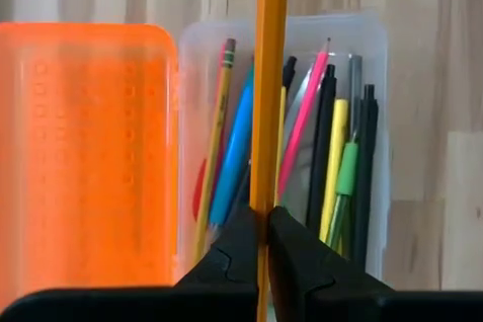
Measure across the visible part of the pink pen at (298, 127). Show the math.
Physical size ≈ 11.1 cm
Edge pixels: (277, 191), (328, 39)
Size in pixels = sqrt((328 - 277)^2 + (191 - 39)^2) = 160 px
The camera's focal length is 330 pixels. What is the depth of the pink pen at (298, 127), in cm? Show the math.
Distance = focal length * physical size / size in pixels = 330 * 11.1 / 160 = 22.9 cm
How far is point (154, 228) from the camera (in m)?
0.251
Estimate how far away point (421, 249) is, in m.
0.232
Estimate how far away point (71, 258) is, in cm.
25.1
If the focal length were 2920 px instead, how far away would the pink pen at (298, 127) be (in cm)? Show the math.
Distance = focal length * physical size / size in pixels = 2920 * 11.1 / 160 = 202.6 cm
